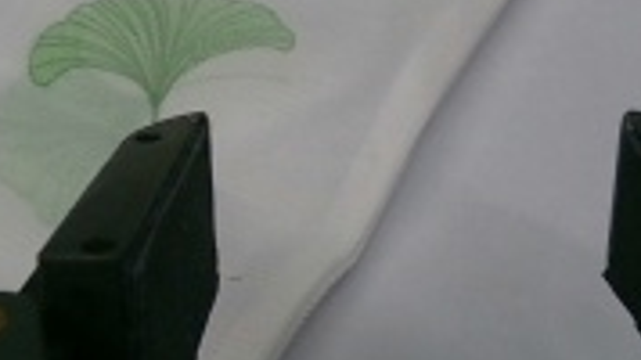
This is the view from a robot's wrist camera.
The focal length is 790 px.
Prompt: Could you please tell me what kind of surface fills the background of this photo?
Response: Pale, whitish fabric

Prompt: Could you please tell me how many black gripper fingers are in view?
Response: There are two black gripper fingers, one on each side.

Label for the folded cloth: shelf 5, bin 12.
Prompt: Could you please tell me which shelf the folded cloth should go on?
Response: Shelf 5

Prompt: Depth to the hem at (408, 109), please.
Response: 18.1 cm

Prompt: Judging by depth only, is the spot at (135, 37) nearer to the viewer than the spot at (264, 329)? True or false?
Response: false

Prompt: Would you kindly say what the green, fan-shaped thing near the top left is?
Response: It is a printed picture of a leaf that looks like a ginkgo leaf.

